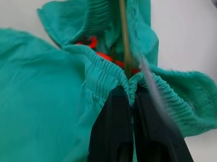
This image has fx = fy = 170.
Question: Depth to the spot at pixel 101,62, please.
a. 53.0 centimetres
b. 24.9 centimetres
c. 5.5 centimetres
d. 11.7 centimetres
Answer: d.

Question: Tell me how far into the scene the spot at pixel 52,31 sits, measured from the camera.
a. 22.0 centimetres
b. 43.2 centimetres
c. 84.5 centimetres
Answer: a.

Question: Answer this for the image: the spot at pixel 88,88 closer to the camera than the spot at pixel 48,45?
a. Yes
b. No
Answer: a.

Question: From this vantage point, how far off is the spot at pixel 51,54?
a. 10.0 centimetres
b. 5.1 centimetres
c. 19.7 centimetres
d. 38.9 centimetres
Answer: c.

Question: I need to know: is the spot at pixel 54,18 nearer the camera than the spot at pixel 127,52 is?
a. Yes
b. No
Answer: b.

